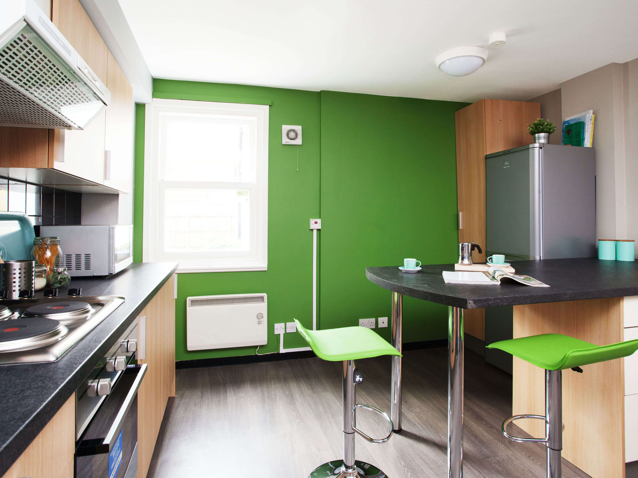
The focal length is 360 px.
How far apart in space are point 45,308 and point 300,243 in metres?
2.18

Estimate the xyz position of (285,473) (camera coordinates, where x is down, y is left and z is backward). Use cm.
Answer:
(111, 16, -169)

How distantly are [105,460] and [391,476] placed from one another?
1299mm

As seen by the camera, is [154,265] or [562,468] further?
[154,265]

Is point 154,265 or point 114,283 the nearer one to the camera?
point 114,283

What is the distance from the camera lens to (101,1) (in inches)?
65.2

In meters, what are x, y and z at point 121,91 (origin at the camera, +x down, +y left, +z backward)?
(-0.84, 1.13, -2.01)

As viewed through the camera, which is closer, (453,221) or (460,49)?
(460,49)

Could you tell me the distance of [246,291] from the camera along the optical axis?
122 inches

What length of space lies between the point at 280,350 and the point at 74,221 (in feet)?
6.17

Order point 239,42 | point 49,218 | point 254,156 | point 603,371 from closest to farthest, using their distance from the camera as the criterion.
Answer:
point 603,371
point 49,218
point 239,42
point 254,156

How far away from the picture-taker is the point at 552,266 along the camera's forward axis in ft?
7.25

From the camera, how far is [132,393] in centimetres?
114

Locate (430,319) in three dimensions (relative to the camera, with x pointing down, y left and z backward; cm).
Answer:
(78, -108, -351)

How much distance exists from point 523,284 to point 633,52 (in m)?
2.30

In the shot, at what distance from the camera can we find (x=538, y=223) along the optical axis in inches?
111

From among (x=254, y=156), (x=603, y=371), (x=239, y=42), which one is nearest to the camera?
(x=603, y=371)

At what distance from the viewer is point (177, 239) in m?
3.06

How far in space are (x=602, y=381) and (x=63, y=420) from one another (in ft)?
6.76

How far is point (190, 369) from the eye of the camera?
9.69 feet

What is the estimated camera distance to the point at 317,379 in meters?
2.74

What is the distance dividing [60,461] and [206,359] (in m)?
2.44

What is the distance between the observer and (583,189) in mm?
2912
